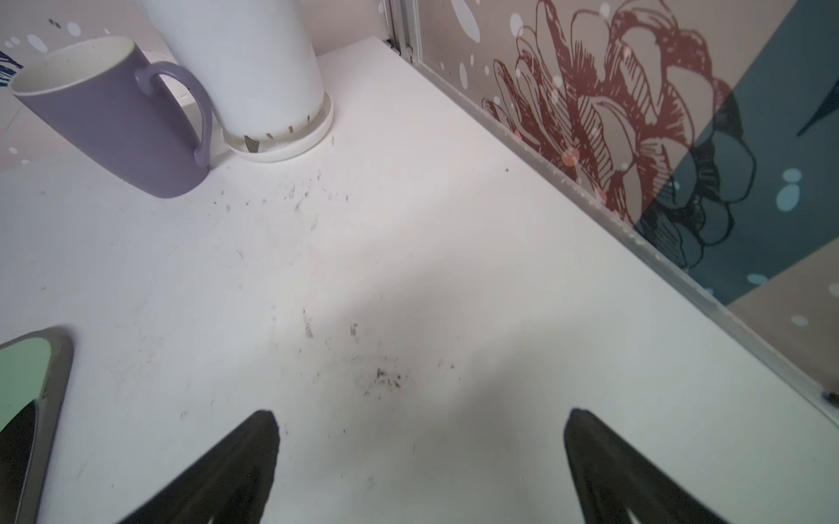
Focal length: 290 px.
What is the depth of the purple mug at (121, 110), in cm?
21.3
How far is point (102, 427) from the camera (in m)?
0.18
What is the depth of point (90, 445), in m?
0.17
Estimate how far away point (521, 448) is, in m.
0.16
